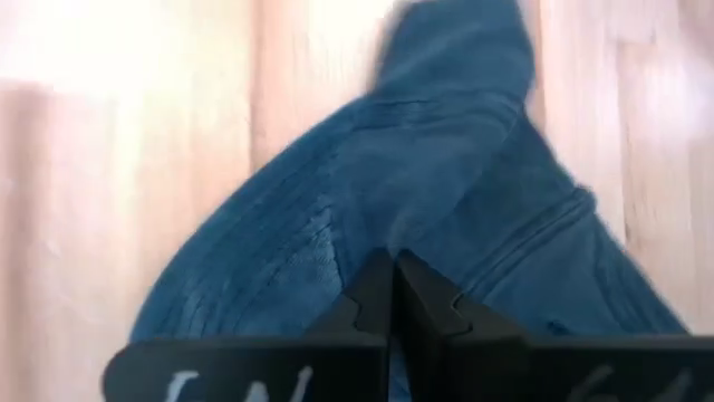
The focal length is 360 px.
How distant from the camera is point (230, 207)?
0.441ft

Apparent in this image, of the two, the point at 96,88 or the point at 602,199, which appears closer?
the point at 96,88

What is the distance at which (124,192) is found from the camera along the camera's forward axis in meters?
0.134

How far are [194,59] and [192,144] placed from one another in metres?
0.034

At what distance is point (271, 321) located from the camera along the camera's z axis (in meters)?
0.127

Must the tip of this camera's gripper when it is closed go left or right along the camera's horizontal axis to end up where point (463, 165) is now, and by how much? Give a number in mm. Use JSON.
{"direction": "right", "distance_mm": 32}

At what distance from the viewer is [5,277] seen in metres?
0.123

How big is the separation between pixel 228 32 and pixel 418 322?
5.40 inches

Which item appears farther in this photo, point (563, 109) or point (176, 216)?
point (563, 109)

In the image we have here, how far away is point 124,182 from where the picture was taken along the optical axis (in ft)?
0.440

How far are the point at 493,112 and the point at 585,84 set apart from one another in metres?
0.079

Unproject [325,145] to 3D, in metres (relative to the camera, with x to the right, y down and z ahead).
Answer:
(-0.014, -0.023, 0.142)

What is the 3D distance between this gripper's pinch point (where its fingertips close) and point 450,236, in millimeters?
42

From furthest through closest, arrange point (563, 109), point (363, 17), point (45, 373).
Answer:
point (563, 109) > point (363, 17) > point (45, 373)

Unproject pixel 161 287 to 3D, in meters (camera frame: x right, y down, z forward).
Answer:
(-0.071, 0.030, 0.128)

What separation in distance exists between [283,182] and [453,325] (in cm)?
9.3

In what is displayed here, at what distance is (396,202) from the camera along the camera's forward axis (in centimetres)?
13.9

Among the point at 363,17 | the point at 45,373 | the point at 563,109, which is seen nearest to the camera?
the point at 45,373

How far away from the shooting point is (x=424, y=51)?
0.156 m

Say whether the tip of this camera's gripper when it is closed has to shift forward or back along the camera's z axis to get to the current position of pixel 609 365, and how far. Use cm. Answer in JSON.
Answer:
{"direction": "back", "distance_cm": 7.5}

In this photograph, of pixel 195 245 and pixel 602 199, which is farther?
pixel 602 199

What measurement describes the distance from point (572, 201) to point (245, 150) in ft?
0.475

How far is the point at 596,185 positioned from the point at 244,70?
0.602ft

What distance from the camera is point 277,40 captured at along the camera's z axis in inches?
6.00

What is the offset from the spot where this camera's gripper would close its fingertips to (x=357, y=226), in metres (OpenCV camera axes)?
(-0.011, -0.011, 0.027)

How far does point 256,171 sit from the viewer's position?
147mm

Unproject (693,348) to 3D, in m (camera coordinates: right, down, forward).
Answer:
(0.032, 0.014, 0.034)
